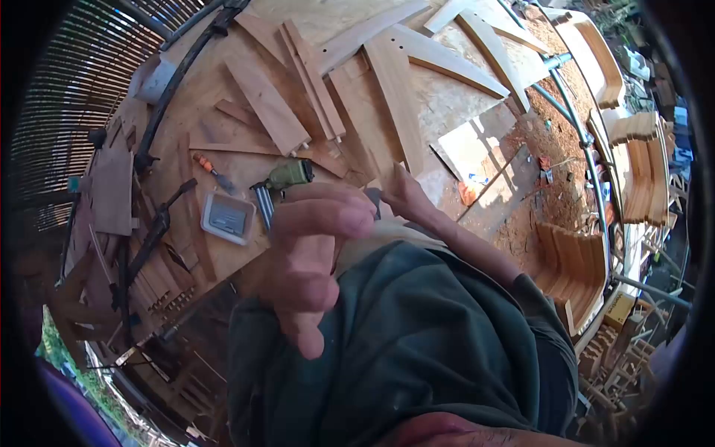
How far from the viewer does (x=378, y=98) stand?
0.546 metres

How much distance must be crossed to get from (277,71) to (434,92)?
1.461 feet

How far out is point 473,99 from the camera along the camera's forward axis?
554mm

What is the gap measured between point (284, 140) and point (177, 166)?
1.246 feet

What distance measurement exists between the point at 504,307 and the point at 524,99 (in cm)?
68.9

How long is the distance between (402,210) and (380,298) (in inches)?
9.59

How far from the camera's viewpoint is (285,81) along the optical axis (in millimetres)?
536

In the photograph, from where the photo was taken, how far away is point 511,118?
1352 mm

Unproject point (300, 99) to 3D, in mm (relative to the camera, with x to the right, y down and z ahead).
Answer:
(-144, -307, 545)

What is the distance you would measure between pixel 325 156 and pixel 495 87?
0.557 metres

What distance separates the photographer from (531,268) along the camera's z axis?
144.5 cm

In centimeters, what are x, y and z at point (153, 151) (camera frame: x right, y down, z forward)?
(-68.1, -21.4, 53.2)

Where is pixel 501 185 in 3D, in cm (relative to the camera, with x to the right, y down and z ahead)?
(107.1, -21.5, 140.9)

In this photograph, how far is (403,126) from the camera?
1.747 feet

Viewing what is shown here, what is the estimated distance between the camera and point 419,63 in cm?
52.7

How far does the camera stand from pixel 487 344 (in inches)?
6.37

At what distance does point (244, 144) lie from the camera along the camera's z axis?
55.3 centimetres
